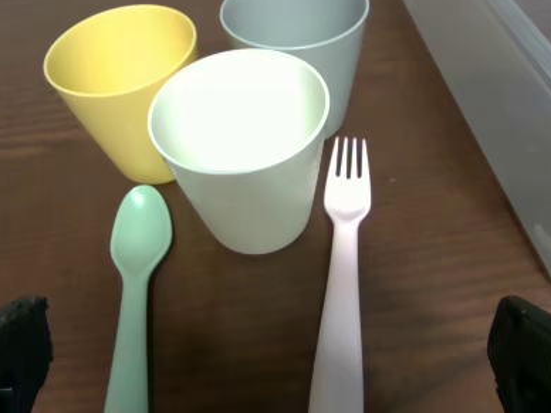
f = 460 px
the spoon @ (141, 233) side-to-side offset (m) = 0.07 left
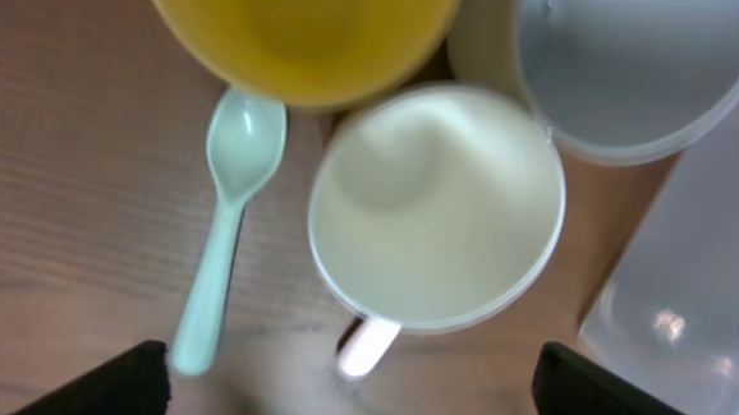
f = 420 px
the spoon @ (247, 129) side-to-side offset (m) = 0.04 left
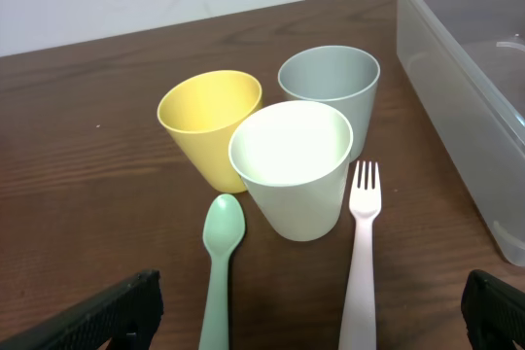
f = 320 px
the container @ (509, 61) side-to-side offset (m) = 0.24 right
